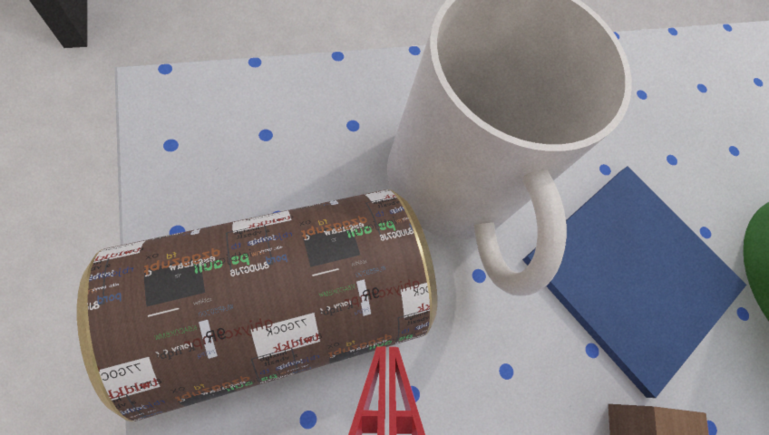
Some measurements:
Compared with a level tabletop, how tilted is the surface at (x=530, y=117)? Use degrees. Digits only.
90
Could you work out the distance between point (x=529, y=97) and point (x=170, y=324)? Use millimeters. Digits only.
190
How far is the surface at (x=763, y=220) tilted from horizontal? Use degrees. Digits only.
89
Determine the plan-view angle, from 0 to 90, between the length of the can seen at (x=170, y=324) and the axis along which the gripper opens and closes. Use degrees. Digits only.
17
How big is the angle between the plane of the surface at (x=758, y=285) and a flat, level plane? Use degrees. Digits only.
89
